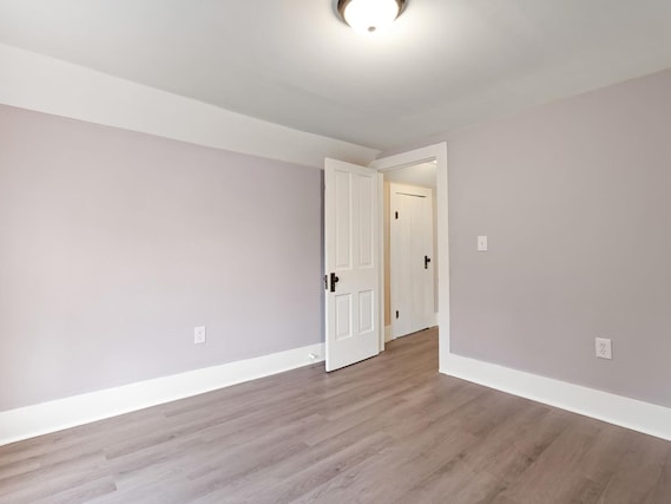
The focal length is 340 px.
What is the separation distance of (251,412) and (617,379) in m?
2.43

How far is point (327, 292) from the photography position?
3.14 meters

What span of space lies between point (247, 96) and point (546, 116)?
219 cm

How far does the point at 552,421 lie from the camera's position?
2248 millimetres

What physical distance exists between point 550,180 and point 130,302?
317 centimetres

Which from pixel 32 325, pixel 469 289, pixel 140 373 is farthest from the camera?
pixel 469 289

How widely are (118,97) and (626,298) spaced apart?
352cm

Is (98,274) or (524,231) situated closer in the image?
(98,274)

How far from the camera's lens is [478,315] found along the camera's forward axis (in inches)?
116

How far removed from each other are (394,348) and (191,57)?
331cm

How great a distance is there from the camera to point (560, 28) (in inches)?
67.4

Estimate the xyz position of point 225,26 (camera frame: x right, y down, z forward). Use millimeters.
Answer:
(-538, -1103, 1648)

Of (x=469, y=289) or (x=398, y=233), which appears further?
(x=398, y=233)

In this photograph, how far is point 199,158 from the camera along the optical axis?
2688mm

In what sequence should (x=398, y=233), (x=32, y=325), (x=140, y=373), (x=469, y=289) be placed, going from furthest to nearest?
(x=398, y=233) → (x=469, y=289) → (x=140, y=373) → (x=32, y=325)

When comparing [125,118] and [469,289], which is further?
[469,289]

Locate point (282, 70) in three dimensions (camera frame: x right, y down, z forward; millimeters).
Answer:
(-324, -1102, 2053)

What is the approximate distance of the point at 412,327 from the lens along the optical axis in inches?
179

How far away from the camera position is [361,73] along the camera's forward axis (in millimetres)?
2115

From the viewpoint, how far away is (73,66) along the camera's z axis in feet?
6.35

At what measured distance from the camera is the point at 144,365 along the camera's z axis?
2.43 metres

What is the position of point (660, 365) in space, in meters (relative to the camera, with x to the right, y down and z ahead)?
(1.96, 0.68, 2.10)

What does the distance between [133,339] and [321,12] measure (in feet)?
7.72
